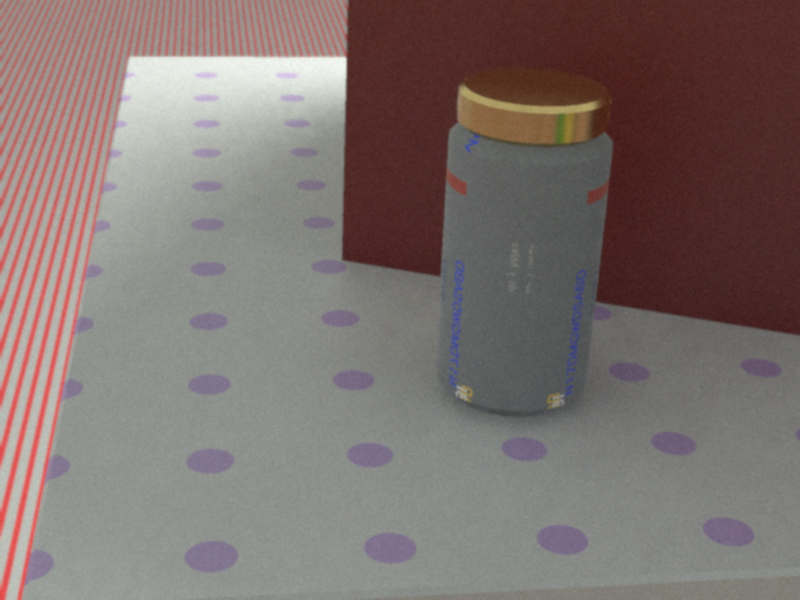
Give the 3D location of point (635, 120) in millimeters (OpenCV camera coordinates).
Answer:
(104, -79, 581)

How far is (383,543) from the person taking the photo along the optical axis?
43.9cm

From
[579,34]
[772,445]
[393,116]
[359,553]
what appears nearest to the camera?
[359,553]

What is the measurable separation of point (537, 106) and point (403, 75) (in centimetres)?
15.3

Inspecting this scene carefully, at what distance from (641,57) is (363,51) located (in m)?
0.127

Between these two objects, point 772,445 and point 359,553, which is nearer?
point 359,553

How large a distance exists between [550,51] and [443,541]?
0.792ft

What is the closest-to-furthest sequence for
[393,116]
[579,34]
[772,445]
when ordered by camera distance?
[772,445]
[579,34]
[393,116]

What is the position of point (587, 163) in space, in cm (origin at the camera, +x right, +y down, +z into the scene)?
(6.8, -4.9, 47.6)

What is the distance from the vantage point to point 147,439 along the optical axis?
493 mm

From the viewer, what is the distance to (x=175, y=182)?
0.747m

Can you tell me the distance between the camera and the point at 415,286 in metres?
0.629

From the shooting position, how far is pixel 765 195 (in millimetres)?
576

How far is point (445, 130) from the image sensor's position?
611 millimetres

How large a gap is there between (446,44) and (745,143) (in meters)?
0.139

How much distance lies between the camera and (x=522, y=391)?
19.99 inches

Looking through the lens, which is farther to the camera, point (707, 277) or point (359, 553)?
point (707, 277)

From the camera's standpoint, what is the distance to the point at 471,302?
50.0cm

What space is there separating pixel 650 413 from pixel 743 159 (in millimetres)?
126

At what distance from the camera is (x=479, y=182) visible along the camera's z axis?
0.480 metres

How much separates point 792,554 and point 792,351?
0.520ft

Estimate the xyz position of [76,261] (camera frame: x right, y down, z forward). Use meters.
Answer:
(-0.536, -0.064, 2.187)

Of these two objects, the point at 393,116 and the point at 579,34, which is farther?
the point at 393,116
